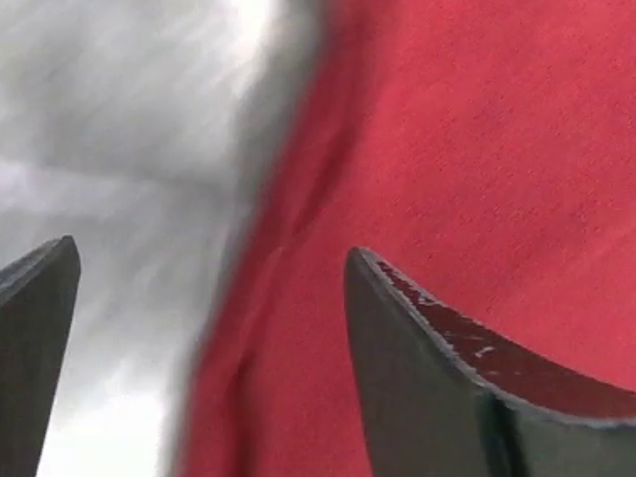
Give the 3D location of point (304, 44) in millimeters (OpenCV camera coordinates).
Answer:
(-4, -59, 197)

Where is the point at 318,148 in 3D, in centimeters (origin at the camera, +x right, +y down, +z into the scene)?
(0.0, -2.7, 19.9)

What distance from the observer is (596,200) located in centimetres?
24.3

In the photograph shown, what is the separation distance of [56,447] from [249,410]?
5.7cm

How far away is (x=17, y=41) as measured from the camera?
16.4 centimetres

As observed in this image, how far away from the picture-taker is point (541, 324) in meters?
0.242

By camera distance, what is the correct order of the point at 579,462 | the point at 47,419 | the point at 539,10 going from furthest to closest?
the point at 539,10, the point at 47,419, the point at 579,462

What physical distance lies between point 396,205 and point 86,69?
0.344ft

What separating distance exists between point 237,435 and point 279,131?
93mm

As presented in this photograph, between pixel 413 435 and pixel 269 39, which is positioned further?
pixel 269 39

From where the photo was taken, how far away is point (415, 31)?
0.206 m

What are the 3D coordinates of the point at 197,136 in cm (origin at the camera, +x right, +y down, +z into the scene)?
(-3.5, -3.0, 18.7)

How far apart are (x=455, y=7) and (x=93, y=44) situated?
4.49 inches

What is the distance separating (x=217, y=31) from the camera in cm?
18.6

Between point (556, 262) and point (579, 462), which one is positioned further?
point (556, 262)

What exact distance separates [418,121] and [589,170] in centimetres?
6.9

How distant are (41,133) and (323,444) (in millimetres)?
128

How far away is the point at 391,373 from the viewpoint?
0.112m

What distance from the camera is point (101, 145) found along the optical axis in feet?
0.581

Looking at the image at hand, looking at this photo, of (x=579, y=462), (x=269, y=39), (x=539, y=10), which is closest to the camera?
(x=579, y=462)

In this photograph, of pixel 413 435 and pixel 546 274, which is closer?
pixel 413 435

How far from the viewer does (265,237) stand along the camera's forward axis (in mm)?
199

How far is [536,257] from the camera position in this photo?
23.7 centimetres
